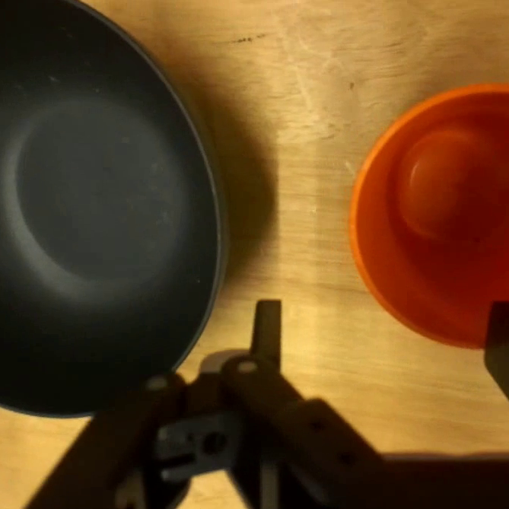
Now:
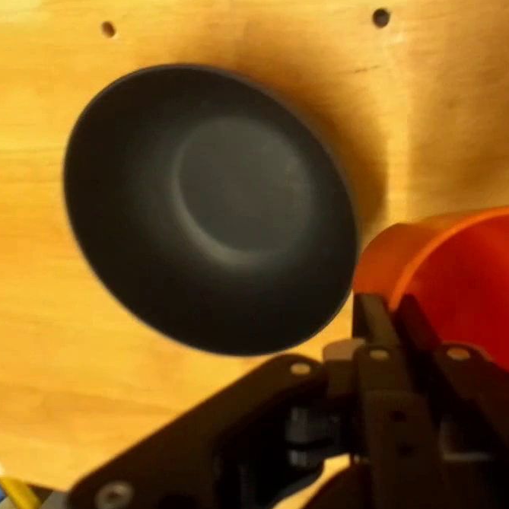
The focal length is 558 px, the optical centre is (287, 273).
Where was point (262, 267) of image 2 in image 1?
[120, 301]
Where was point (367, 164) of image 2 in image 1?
[253, 164]
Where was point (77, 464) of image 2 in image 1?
out of view
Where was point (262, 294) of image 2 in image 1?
[114, 334]
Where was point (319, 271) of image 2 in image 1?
[185, 298]
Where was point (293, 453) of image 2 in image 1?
on the gripper
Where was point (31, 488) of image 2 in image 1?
out of view
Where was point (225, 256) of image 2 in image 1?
[73, 286]
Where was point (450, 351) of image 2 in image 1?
on the gripper
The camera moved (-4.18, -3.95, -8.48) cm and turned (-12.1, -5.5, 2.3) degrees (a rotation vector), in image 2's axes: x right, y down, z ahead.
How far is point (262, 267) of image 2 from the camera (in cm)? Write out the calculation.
Same point in image 1: (120, 301)
Lens distortion: small
Corrected for the turn = (120, 301) rotated by (12.1, 5.5, -2.3) degrees = (175, 189)
Shift in x = 175 - 262 = -87 px
Pixels from centre = 175 - 287 = -112 px
Depth = (focal length * move right - pixels from centre * move ahead) / shift = (558 * (-4.18) - (-112) * (-8.48)) / (-87) = (-2332.44 - 949.76) / (-87) = -3282.2 / (-87) = 37.7 cm
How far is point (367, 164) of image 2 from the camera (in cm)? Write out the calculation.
Same point in image 1: (253, 164)
Lens distortion: small
Corrected for the turn = (253, 164) rotated by (12.1, 5.5, -2.3) degrees = (299, 35)
Shift in y = 35 - 164 = -129 px
Pixels from centre = 35 - 273 = -238 px
Depth = (focal length * move down - pixels from centre * move ahead) / shift = (558 * (-3.95) - (-238) * (-8.48)) / (-129) = (-2204.1 - 2018.24) / (-129) = -4222.34 / (-129) = 32.7 cm
